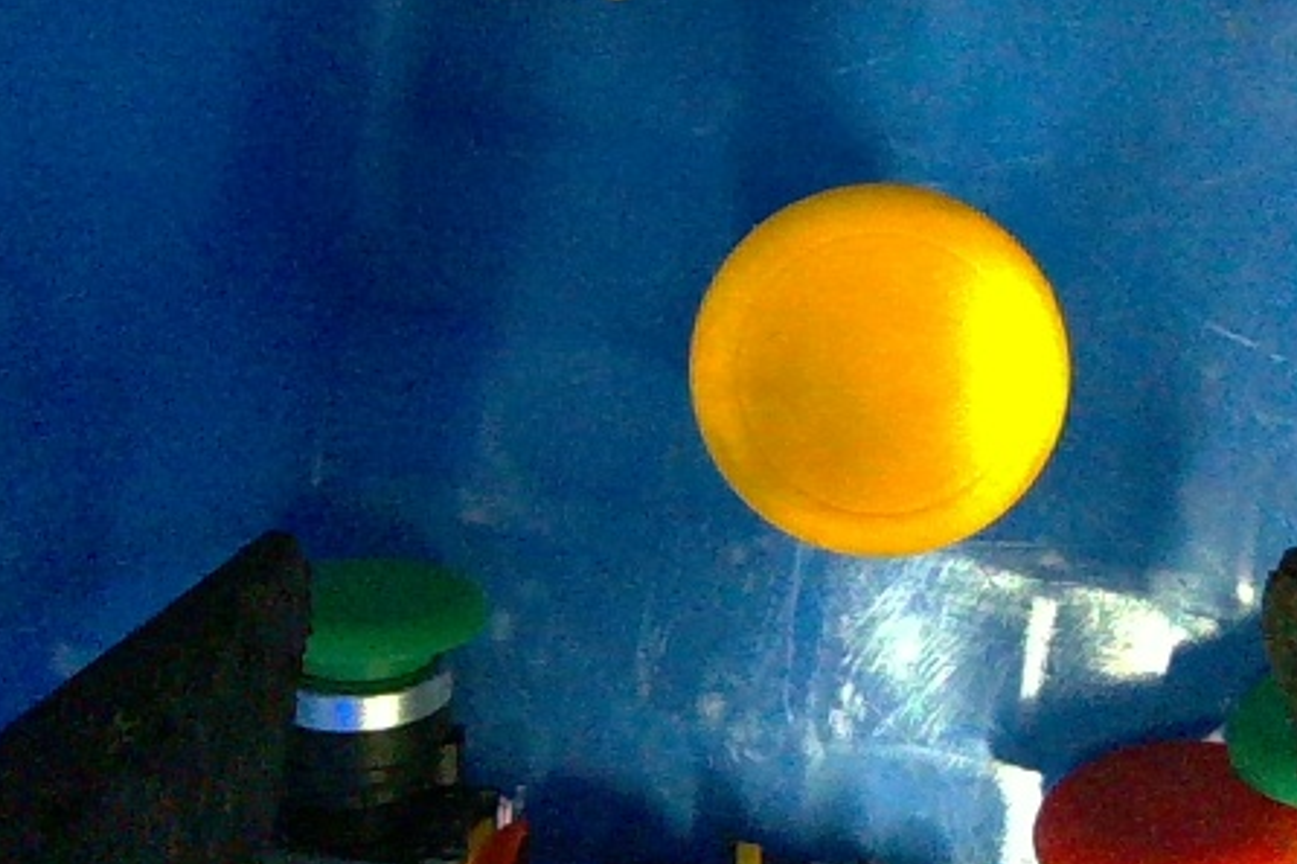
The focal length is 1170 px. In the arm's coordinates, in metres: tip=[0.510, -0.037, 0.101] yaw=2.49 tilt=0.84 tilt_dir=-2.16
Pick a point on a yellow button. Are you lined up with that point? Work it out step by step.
Yellow button: at (879, 370)
Spot straight below the gripper: (751, 627)
Gap right in the image ~ 0.011 m
Gap up in the image ~ 0.018 m
Image right, in the arm's axes = (cos(yaw), sin(yaw)) = (cos(2.49), sin(2.49)) = (-0.795, 0.606)
Image up, in the arm's axes = (-sin(yaw), cos(yaw)) = (-0.606, -0.795)
Move = gap right * image right + gap up * image up = 0.011 * (-0.795, 0.606) + 0.018 * (-0.606, -0.795) = (-0.020, -0.008) m
Target = tip + move = (0.510, -0.037) + (-0.020, -0.008) = (0.490, -0.045) m
Distance to move = sqrt((-0.020)**2 + (-0.008)**2) = 0.022 m
Lined up (within 0.02 m)? 0.022 >= 0.02, so no
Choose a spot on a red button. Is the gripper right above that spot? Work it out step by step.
Red button: at (1179, 827)
Spot straight below the gripper: (751, 627)
Gap right in the image ~ 0.059 m
Gap up in the image ~ -0.028 m
Image right, in the arm's axes = (cos(yaw), sin(yaw)) = (cos(2.49), sin(2.49)) = (-0.795, 0.606)
Image up, in the arm's axes = (-sin(yaw), cos(yaw)) = (-0.606, -0.795)
Move = gap right * image right + gap up * image up = 0.059 * (-0.795, 0.606) + (-0.028) * (-0.606, -0.795) = (-0.030, 0.058) m
Target = tip + move = (0.510, -0.037) + (-0.030, 0.058) = (0.480, 0.021) m
Distance to move = sqrt((-0.030)**2 + 0.058**2) = 0.065 m
Lined up (within 0.02 m)? 0.065 >= 0.02, so no
